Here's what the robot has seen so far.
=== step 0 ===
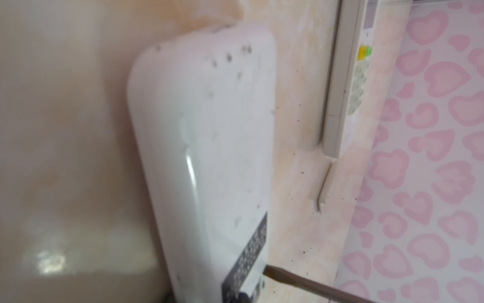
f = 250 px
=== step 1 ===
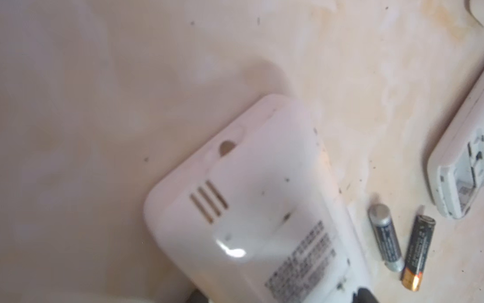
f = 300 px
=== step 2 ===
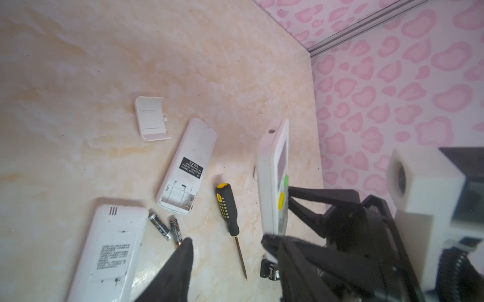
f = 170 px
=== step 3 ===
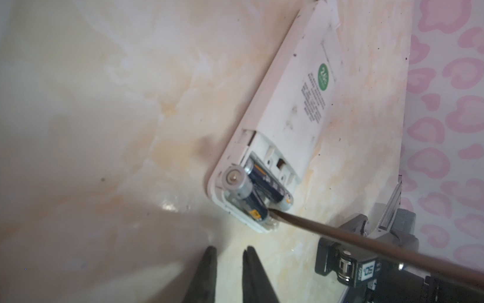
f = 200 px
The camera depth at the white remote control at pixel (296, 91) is 4 inches.
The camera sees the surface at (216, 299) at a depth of 4 inches.
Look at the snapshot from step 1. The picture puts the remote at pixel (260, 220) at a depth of 3 inches.
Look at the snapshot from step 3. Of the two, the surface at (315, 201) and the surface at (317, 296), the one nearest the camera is the surface at (315, 201).
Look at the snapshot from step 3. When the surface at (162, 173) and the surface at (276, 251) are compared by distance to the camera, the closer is the surface at (162, 173).
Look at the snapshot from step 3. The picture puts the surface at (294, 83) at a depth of 4 inches.
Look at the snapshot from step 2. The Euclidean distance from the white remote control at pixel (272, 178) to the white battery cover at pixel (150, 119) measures 8 inches.
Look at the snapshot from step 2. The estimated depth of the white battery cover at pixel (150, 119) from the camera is 9 inches.
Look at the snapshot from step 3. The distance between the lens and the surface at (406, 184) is 22 inches.
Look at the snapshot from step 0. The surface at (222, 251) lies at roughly 3 inches from the camera.
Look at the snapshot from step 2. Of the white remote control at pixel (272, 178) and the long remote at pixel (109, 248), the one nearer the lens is the white remote control.
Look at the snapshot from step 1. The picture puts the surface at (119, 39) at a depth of 3 inches.
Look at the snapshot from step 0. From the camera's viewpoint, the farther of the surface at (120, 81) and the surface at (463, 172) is the surface at (463, 172).
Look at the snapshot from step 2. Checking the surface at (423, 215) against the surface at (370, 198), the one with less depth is the surface at (423, 215).
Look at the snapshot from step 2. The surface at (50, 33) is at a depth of 7 inches.
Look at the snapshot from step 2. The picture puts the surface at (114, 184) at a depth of 8 inches.
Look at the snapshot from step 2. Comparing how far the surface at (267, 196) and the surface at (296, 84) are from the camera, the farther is the surface at (296, 84).
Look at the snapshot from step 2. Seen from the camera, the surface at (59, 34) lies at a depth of 7 inches.
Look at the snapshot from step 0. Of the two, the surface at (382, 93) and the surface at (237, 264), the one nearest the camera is the surface at (237, 264).
